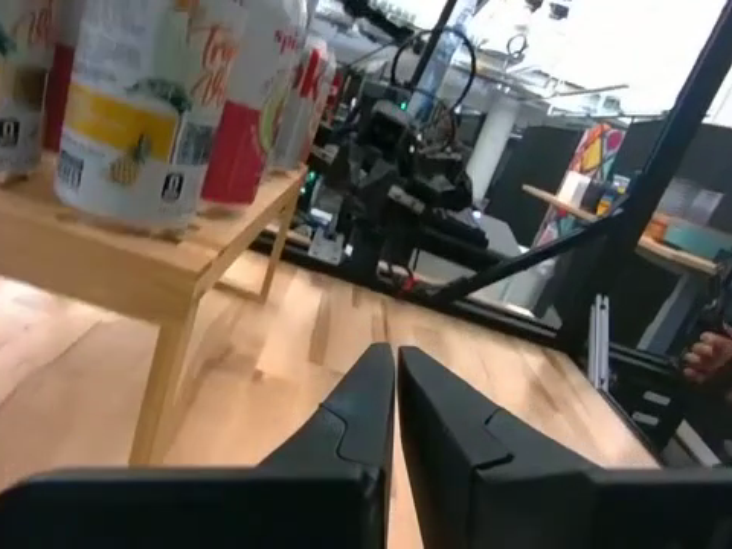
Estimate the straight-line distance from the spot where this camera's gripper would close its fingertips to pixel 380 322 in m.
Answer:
0.537

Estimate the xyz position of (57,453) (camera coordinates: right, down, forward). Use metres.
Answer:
(-0.190, 0.110, 0.295)

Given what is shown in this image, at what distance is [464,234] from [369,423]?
1057 mm

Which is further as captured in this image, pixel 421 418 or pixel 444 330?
pixel 444 330

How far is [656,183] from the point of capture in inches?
28.88

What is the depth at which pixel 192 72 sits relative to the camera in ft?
0.568

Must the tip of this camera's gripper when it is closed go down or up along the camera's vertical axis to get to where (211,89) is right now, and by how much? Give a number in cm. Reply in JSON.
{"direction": "up", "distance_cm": 8.9}

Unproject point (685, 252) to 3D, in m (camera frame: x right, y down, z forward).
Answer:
(1.605, -0.111, 2.517)

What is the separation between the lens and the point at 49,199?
0.629 ft

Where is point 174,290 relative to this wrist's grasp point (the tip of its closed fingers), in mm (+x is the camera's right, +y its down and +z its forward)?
(-79, -14, 75)

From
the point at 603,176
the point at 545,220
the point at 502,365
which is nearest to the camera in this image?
the point at 502,365

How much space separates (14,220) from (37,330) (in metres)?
0.274

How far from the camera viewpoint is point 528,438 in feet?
0.213

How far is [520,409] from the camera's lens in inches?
21.86

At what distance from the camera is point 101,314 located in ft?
1.475

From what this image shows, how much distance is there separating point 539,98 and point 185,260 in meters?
4.535

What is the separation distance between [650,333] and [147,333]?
2918 mm

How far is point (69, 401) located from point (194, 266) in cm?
22.5

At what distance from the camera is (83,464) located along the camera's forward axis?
0.298 metres

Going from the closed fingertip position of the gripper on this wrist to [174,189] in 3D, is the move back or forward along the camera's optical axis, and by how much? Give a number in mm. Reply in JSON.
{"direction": "forward", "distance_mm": 81}

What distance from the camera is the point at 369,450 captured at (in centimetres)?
6.1

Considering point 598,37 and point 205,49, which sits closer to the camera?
point 205,49

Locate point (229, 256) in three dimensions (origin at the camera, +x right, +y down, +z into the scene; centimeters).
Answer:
(-6.4, -0.8, 23.0)

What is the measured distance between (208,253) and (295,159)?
26.0cm

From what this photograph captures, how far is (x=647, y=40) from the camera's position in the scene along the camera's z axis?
12.070 feet

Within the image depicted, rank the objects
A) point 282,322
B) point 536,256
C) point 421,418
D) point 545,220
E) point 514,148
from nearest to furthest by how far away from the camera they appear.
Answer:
point 421,418, point 282,322, point 536,256, point 545,220, point 514,148

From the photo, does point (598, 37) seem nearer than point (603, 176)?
No
